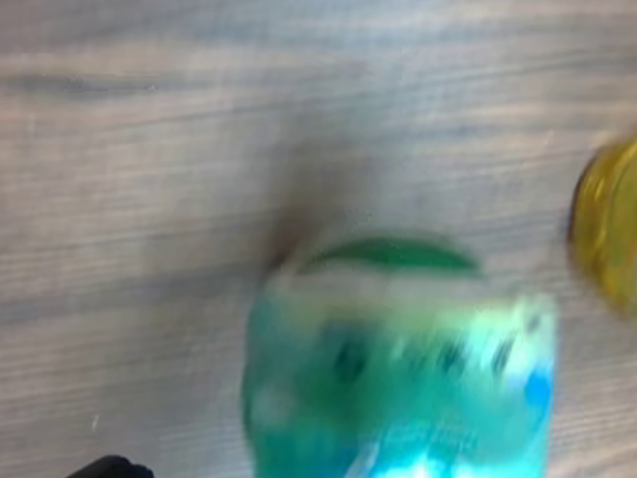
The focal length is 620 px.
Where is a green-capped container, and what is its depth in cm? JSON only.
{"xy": [400, 429], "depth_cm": 9.5}
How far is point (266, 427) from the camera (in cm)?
10.4
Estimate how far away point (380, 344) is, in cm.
9.7
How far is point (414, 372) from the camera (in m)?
0.096
